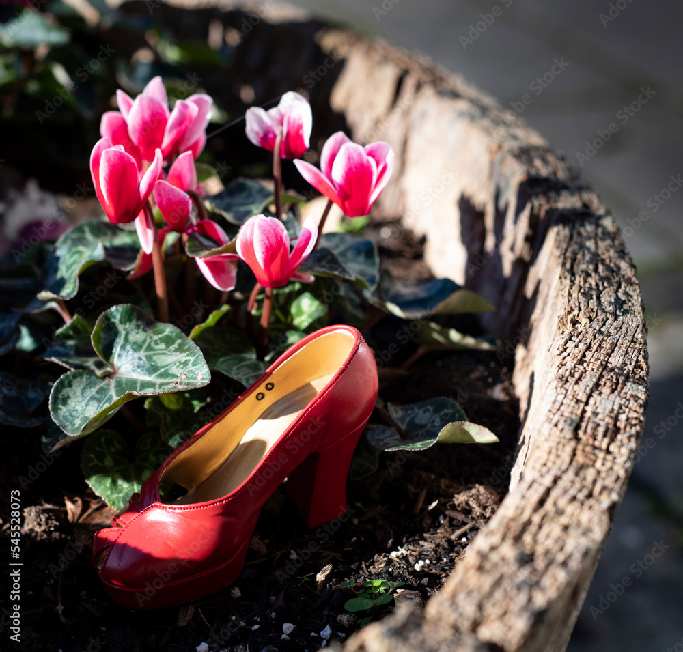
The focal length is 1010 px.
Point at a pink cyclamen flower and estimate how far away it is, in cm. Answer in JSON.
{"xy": [350, 173], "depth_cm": 41.2}
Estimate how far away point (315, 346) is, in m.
0.429
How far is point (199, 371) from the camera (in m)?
0.397
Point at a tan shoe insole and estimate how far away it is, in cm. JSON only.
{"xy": [255, 444], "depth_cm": 44.2}
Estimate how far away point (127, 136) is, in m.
0.431
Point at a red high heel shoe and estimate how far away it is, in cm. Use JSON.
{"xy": [244, 473], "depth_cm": 43.6}
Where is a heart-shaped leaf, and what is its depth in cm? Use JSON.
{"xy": [126, 369], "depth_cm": 42.1}
